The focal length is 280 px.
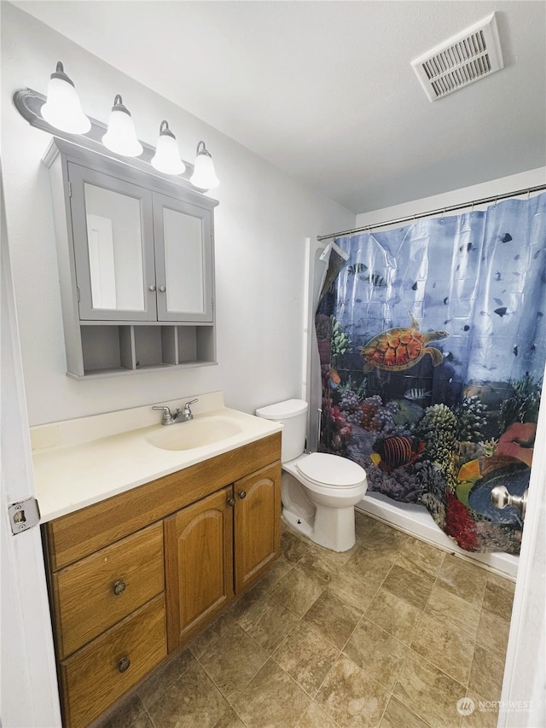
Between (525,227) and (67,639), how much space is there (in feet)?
7.80

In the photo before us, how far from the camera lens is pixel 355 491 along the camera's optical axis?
160 cm

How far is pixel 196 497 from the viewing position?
1.07 metres

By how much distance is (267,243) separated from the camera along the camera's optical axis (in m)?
1.84

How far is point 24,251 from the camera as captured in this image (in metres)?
1.01

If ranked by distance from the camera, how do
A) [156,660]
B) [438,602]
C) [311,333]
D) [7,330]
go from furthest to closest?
[311,333] → [438,602] → [156,660] → [7,330]

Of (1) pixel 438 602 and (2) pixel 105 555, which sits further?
(1) pixel 438 602

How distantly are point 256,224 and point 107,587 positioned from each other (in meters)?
1.82

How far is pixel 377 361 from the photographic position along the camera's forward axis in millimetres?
1921

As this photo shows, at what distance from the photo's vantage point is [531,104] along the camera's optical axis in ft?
4.31

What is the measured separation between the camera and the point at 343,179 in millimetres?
1987

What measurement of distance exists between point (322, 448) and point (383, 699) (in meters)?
1.35

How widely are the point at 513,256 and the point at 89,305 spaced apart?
194 cm

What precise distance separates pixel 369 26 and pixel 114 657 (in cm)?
228

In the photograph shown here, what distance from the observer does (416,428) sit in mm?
1792

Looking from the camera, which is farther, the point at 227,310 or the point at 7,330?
the point at 227,310

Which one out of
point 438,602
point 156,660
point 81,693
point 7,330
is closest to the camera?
point 7,330

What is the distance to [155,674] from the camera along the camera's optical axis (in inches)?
43.2

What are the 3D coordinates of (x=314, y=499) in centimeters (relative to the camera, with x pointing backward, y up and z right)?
(-170, -81, 25)

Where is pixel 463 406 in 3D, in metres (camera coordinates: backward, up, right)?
(-1.57, -0.24, 1.05)

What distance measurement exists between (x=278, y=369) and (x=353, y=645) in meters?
1.46

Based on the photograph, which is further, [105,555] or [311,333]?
[311,333]

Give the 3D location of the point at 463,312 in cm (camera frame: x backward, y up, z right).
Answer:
(-160, 29, 107)
